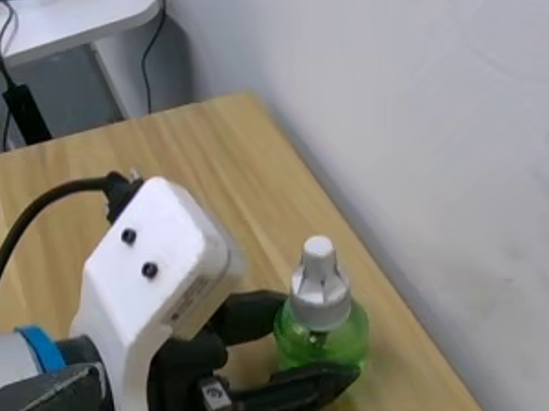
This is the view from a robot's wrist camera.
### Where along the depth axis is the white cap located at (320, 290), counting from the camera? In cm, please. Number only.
30.4

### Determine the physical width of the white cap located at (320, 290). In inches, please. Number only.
0.9

